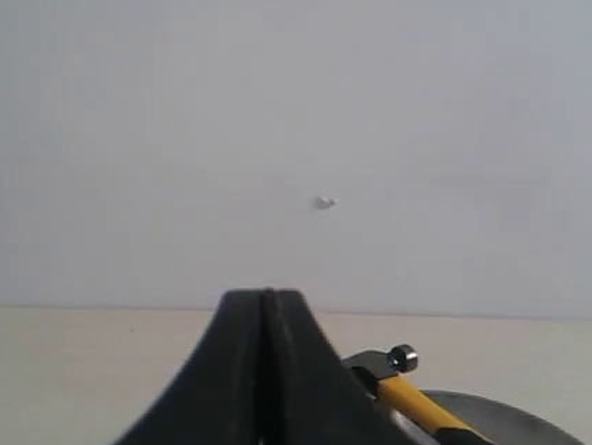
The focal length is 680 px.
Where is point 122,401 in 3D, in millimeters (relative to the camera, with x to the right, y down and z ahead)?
(-142, 146, 574)

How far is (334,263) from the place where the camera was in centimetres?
73.8

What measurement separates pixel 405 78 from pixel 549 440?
13.28 inches

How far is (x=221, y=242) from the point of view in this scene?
0.710 metres

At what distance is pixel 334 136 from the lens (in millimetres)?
683

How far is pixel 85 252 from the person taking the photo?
69.2cm

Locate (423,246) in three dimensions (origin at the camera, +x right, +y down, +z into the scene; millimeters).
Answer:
(135, 25, 744)

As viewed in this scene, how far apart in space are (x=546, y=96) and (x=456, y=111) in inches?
3.67

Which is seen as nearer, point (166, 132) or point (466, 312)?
point (166, 132)

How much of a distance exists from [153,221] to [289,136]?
6.41 inches

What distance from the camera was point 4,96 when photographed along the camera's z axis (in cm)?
62.1

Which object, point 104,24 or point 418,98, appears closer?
point 104,24

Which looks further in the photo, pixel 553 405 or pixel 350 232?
pixel 350 232

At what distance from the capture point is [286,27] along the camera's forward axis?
24.94 inches

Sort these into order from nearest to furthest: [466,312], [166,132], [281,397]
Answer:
1. [281,397]
2. [166,132]
3. [466,312]

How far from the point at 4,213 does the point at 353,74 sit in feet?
1.211

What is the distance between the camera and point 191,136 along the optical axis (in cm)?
66.2

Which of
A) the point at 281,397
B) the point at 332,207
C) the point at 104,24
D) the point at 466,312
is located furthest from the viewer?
the point at 466,312

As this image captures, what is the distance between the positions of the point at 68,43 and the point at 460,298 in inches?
19.23

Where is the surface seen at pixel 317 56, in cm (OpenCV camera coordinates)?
(2.1, -16.0, 64.9)

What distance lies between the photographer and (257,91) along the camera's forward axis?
2.144ft

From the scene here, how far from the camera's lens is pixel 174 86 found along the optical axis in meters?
0.640

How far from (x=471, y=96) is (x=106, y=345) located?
1.415 feet
